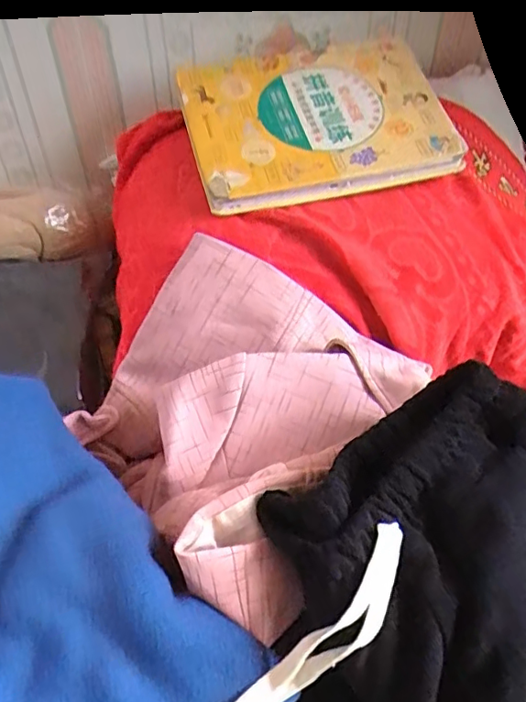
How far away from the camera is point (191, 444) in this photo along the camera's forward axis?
18.25 inches

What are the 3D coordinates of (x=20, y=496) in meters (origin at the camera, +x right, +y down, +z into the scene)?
(-0.182, 0.109, 0.411)

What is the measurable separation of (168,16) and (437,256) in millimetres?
435

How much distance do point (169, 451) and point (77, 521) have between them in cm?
9.1

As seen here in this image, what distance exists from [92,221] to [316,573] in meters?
0.529

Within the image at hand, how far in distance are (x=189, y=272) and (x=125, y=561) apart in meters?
0.265

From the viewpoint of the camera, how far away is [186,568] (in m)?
0.372

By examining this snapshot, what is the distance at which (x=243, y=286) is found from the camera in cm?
52.7

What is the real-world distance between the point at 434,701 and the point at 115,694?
0.205 meters

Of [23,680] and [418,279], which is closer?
[23,680]

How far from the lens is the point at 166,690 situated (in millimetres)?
346

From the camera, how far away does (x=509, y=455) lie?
397 millimetres

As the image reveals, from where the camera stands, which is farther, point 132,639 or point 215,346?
point 215,346

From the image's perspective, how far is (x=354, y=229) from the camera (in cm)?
56.6

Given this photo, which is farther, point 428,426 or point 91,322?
point 91,322

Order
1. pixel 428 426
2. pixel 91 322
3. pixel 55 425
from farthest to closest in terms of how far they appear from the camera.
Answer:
pixel 91 322 → pixel 55 425 → pixel 428 426

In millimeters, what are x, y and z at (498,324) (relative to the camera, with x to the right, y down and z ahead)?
(250, -28, 580)

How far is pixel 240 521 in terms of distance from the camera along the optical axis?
15.45 inches

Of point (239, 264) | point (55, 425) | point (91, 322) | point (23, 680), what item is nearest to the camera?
point (23, 680)

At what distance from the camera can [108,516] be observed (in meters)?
0.407

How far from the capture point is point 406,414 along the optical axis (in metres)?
0.421

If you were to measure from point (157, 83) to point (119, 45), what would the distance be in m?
0.066

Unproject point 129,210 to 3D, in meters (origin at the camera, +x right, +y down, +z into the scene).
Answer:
(-0.157, -0.165, 0.644)
